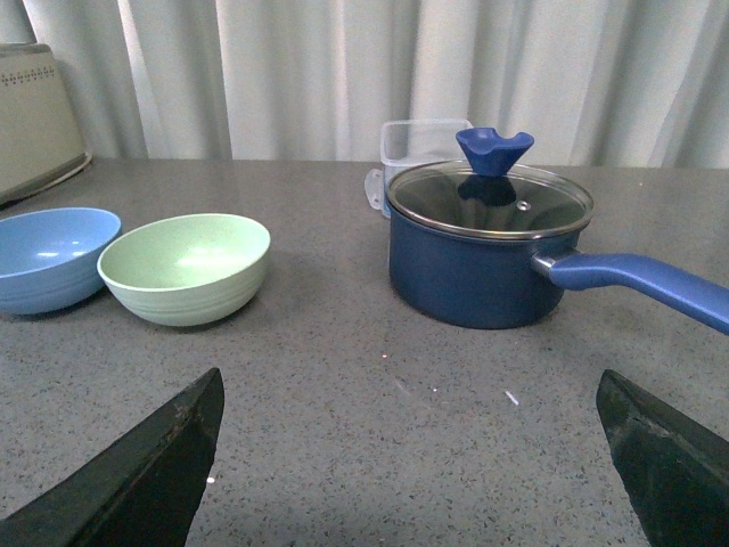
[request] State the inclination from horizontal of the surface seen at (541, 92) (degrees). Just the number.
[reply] 86
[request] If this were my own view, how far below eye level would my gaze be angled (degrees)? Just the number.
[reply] 30
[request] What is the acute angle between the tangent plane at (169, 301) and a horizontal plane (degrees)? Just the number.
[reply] 78
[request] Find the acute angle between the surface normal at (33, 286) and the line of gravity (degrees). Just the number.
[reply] 75
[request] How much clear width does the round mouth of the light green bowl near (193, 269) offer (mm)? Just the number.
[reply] 126
